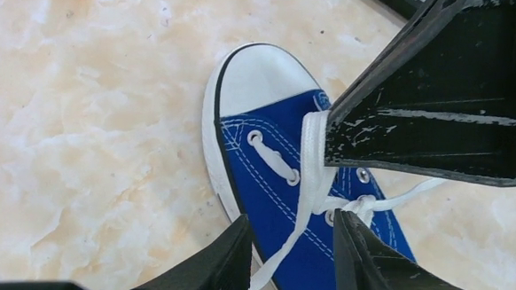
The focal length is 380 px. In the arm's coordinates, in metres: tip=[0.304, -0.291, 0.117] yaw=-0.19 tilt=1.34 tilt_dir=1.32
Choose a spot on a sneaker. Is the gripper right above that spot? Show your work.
Sneaker: at (273, 180)
Going straight down, the gripper lands at: (273, 255)
Offset right in the image: about 0.000 m
Offset up in the image: about 0.045 m
Image right, in the arm's axes = (cos(yaw), sin(yaw)) = (cos(-0.19), sin(-0.19)) = (0.982, -0.189)
Image up, in the arm's axes = (-sin(yaw), cos(yaw)) = (0.189, 0.982)
Move = offset right * image right + offset up * image up = 0.000 * (0.982, -0.189) + 0.045 * (0.189, 0.982) = (0.009, 0.044) m
Goal = tip + move = (0.304, -0.291) + (0.009, 0.044) = (0.313, -0.247) m
Length of the move = sqrt(0.009^2 + 0.044^2) = 0.045 m
Lined up (within 0.02 m)? 0.045 >= 0.02, so no
